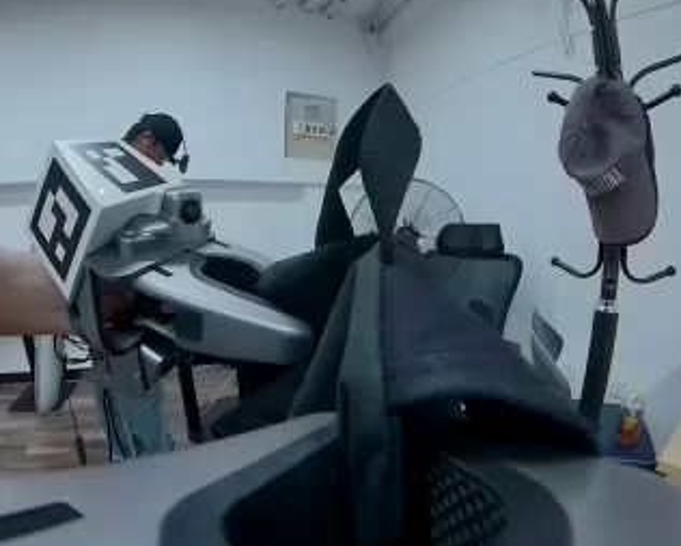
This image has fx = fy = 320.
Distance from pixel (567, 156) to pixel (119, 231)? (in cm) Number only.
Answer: 57.4
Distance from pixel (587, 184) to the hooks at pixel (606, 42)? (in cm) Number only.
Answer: 31.1
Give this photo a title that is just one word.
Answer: Gripping
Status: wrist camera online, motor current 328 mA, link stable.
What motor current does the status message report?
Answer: 328 mA
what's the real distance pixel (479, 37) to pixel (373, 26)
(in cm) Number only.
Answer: 129.7
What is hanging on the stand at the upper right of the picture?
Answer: A cap
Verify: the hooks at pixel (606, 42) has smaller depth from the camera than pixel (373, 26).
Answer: yes
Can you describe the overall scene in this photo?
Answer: A gripper close to the camera has dark fabric with a strap in front of it, and a second device carrying a white cube with black-and-white markers is on the left. Behind them is a white-walled room with an office chair, a fan, a coat stand and a person wearing a dark cap.
